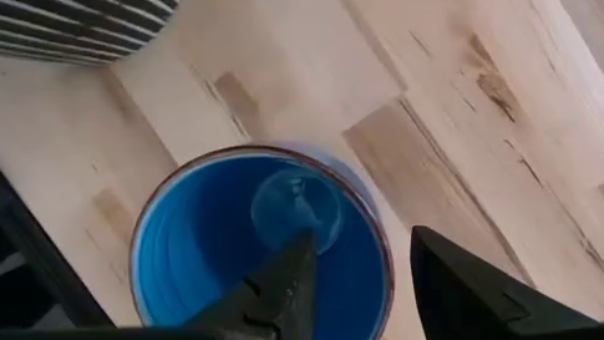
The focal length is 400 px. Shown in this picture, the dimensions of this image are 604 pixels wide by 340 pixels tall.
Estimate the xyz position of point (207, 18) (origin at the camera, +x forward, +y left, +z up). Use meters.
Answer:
(0.227, 0.052, 0.084)

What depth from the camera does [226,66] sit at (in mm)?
229

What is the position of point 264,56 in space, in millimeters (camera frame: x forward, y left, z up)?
(225, 20, 62)

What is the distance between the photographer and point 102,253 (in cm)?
25.2

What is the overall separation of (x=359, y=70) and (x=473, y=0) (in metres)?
0.069

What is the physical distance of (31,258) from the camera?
25.7 centimetres

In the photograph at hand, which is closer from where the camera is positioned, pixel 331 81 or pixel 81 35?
pixel 81 35

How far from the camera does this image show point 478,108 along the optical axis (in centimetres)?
21.3

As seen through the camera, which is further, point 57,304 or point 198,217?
point 57,304

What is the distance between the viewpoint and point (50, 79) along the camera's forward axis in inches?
9.58

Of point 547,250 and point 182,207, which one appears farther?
point 547,250

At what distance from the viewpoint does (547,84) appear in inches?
8.13

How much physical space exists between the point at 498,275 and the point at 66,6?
177 millimetres

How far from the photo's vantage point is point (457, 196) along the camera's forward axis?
220 millimetres

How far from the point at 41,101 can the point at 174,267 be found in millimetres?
157

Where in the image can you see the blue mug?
[254, 255]

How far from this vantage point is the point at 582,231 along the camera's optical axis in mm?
213

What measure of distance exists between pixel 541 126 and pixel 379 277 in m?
0.142
